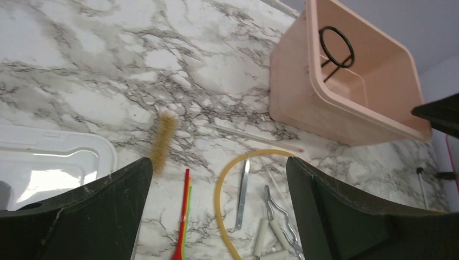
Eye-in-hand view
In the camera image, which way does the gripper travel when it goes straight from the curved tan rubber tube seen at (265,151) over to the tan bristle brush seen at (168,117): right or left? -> Left.
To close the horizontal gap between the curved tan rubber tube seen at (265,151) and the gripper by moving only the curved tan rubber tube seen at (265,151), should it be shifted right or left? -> Left.
